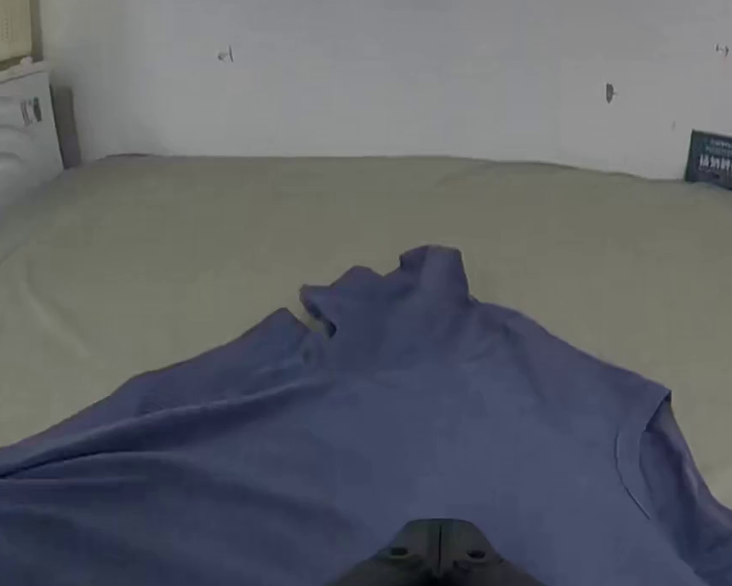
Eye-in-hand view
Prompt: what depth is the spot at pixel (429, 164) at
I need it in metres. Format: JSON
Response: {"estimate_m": 1.010}

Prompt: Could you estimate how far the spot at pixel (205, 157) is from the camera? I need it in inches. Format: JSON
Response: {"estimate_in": 48.2}

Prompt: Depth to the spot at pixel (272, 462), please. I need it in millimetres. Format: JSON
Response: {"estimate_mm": 312}

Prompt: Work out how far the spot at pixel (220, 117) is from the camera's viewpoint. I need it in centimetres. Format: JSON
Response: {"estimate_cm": 127.0}

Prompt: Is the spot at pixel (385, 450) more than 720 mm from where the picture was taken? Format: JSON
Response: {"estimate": false}

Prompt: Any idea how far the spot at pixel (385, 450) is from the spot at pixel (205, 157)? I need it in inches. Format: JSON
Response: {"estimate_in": 43.6}

